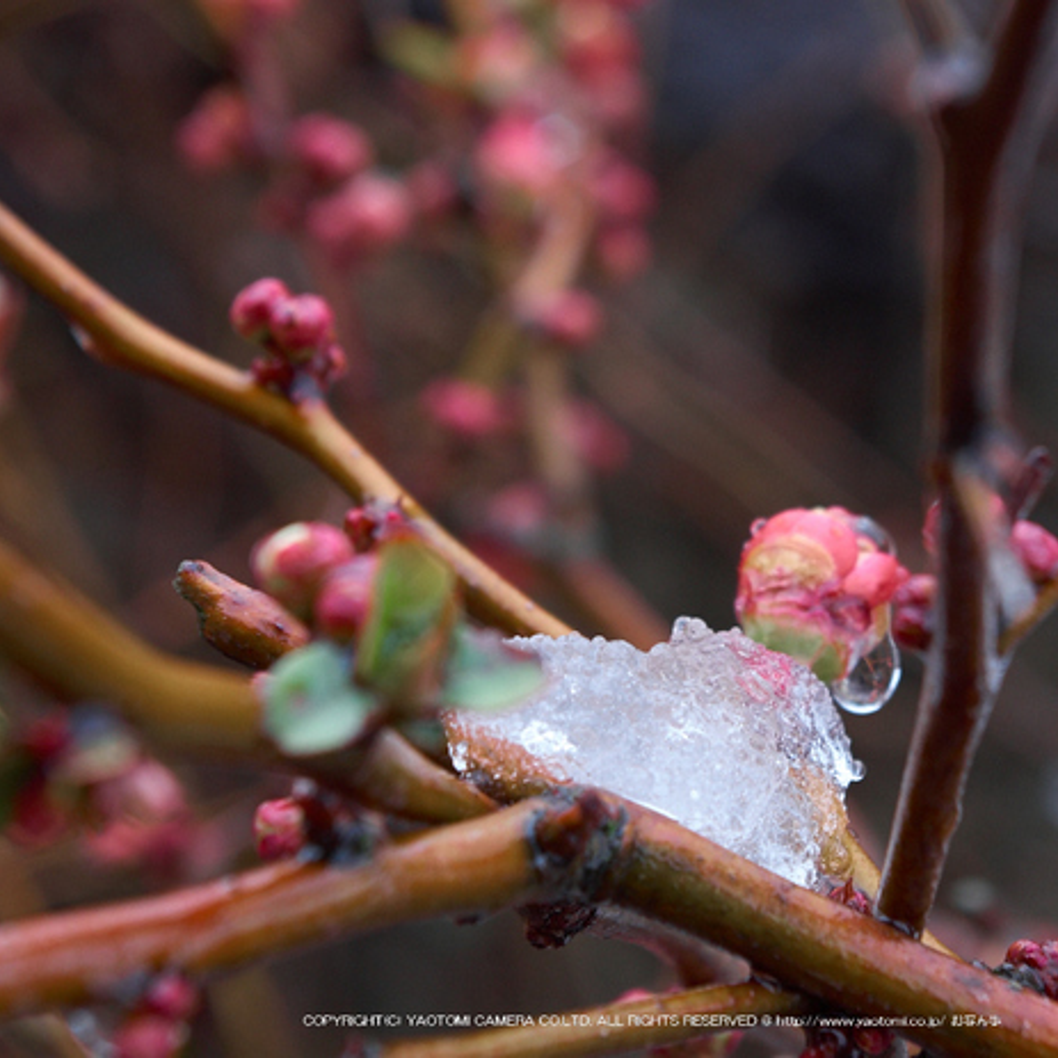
### what is distance of the ice clump to the camera
Use cm. Leave out the unit.
12.4

### the flowering quince bud at column 816, row 588, width
Use cm. Leave out the unit.
1.1

### Depth of the flowering quince bud at column 816, row 588 from the viewer, in cm? Leave out the unit.
12.0

### What's the physical length of the ice clump, in cm? Leave out the unit.
2.8

